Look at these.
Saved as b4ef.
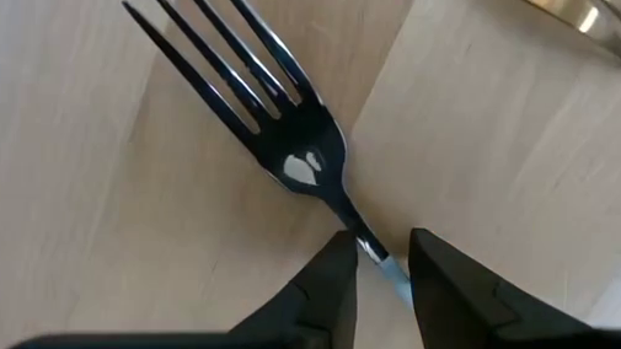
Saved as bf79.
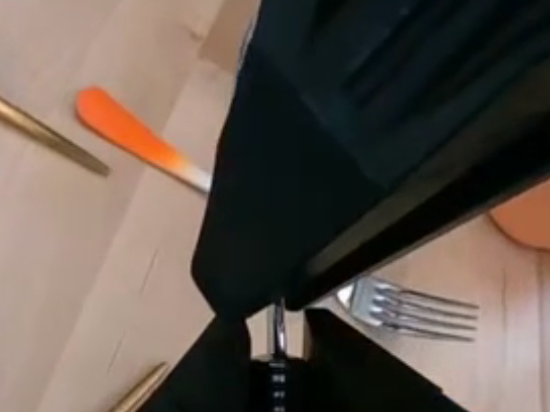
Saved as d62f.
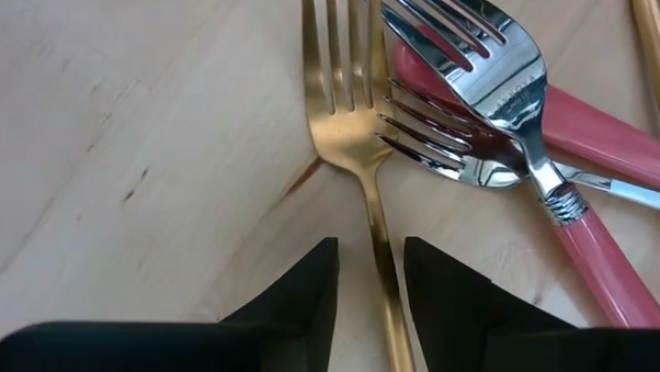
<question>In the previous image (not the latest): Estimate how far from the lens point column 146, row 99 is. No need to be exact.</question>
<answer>30 cm.</answer>
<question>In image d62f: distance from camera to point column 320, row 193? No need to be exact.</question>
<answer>10 cm.</answer>
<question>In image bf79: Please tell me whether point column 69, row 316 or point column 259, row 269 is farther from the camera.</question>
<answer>Point column 69, row 316.</answer>
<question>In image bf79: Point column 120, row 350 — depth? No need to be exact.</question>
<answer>23 cm.</answer>
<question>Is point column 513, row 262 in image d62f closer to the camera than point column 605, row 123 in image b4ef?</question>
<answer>No.</answer>
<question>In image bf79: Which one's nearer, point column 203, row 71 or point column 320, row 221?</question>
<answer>Point column 320, row 221.</answer>
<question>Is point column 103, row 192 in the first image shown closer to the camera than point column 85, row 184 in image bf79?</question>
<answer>Yes.</answer>
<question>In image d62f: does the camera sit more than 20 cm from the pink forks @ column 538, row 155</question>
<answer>No.</answer>
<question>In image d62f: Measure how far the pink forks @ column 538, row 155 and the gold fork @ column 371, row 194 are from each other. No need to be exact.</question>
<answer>5 cm.</answer>
